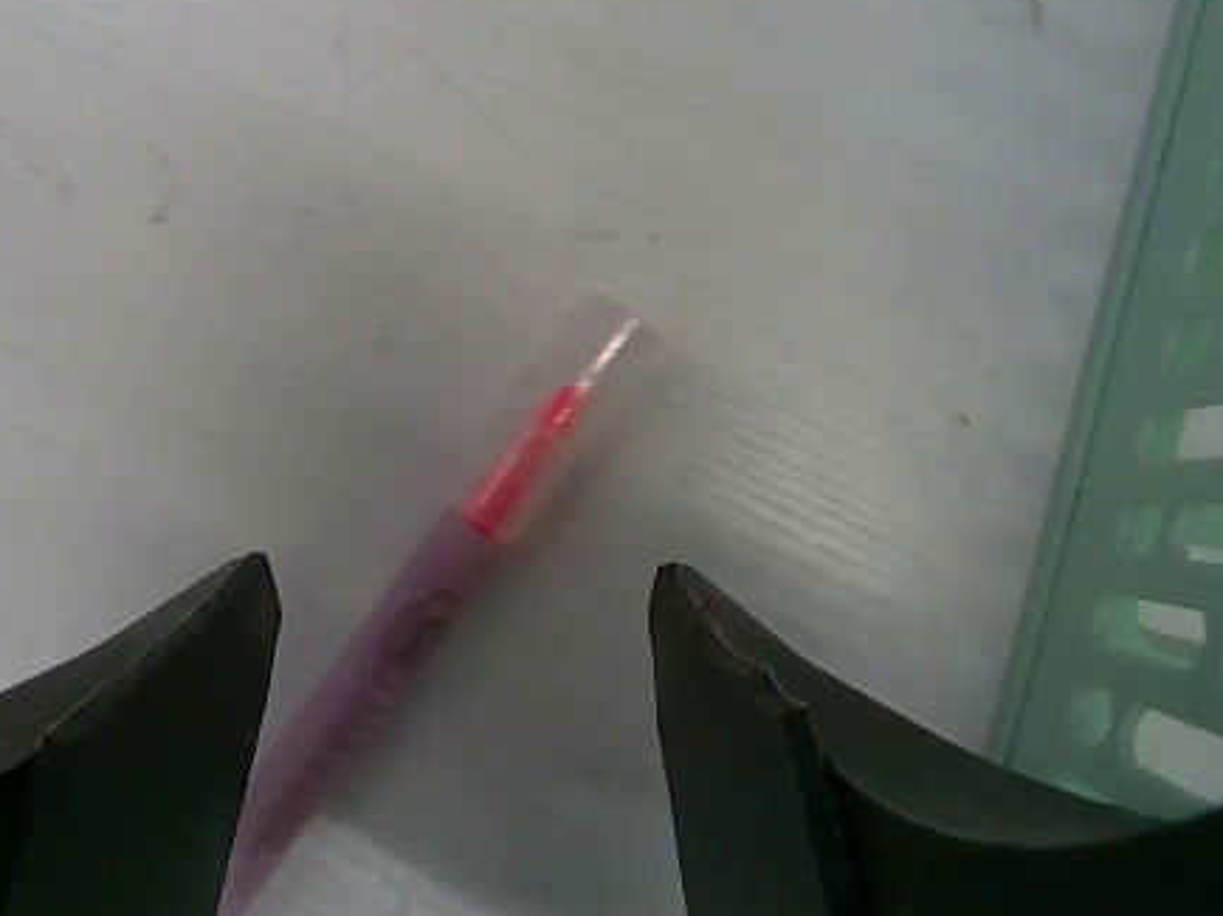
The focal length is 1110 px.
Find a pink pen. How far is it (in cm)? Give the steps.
Location: (379, 666)
Edges: (381, 595), (441, 637)
Span in pixels = √((441 - 381)² + (637 - 595)²) = 73 px
Real span ≈ 1.1 cm
Depth = focal length × real span / span in pixels = 1110 × 1.1 / 73 = 16.7 cm
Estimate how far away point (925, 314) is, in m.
0.163
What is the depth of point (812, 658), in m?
0.164
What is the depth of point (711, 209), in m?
0.167
